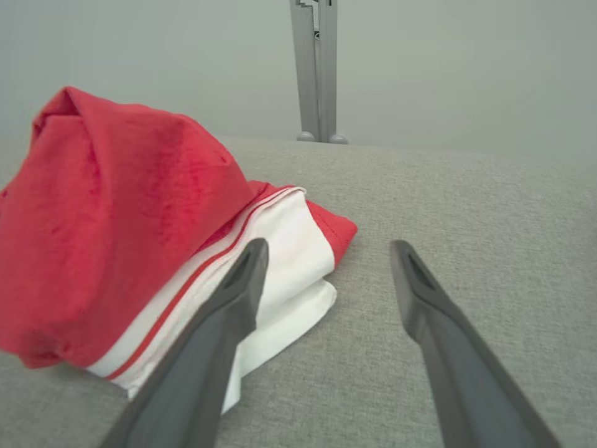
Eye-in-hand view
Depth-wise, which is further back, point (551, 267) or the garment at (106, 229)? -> Point (551, 267) is farther.
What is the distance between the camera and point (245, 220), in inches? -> Close to 8 inches.
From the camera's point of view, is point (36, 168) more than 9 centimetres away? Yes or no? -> Yes.
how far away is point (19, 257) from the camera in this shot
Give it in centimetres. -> The camera is 13 centimetres from point (19, 257).
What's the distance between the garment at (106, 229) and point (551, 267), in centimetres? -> I'd say 26 centimetres.
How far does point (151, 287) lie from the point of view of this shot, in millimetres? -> Around 152 millimetres.
